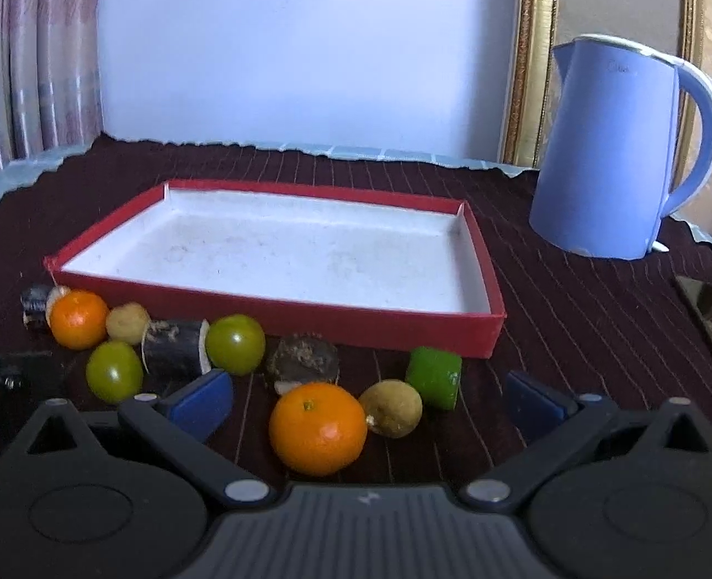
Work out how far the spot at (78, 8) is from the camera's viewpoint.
About 84.1 cm.
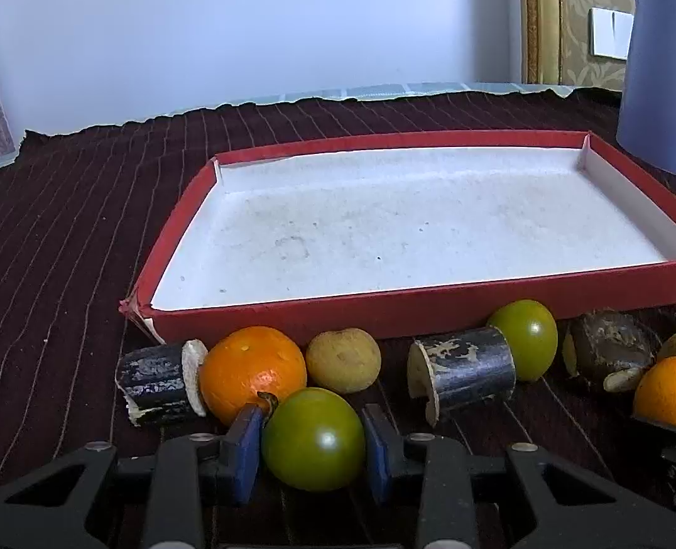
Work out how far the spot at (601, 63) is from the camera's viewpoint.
About 69.9 cm.
